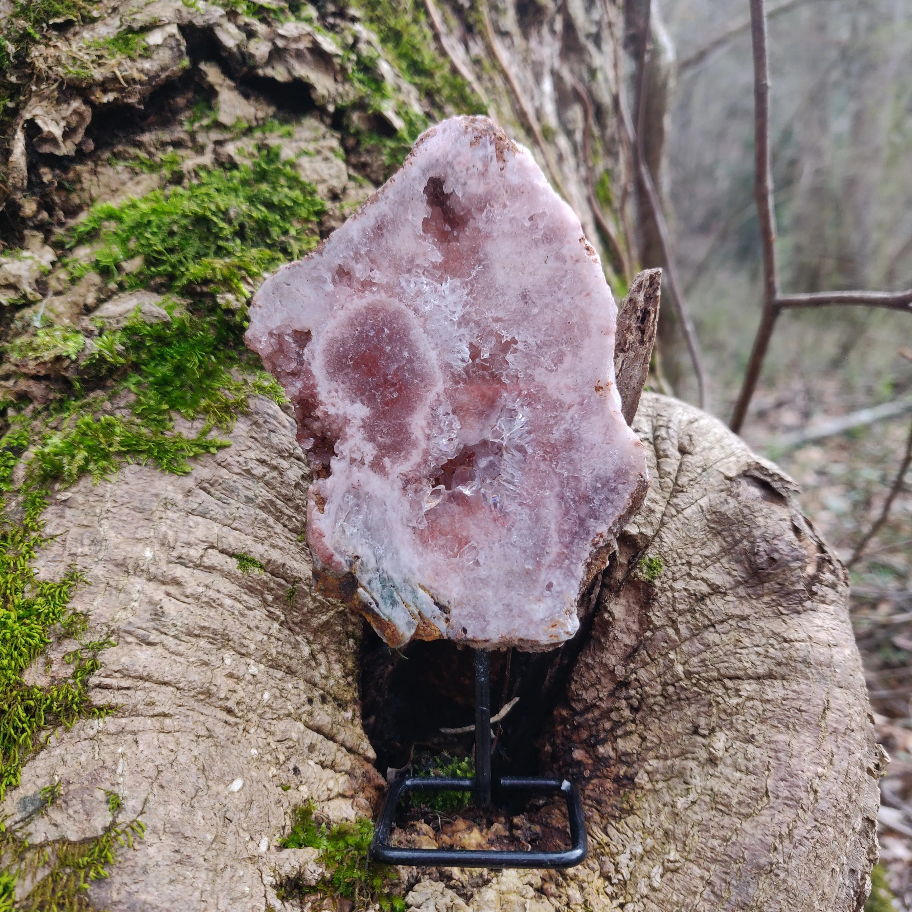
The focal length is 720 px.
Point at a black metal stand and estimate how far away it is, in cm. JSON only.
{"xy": [481, 801], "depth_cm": 22.0}
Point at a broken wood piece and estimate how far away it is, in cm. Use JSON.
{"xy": [637, 338], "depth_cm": 22.6}
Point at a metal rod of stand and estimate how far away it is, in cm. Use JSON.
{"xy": [482, 728], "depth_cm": 21.5}
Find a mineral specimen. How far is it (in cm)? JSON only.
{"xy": [458, 398], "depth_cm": 19.9}
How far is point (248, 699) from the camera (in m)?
0.202
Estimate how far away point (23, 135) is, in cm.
23.4
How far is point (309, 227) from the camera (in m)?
0.263
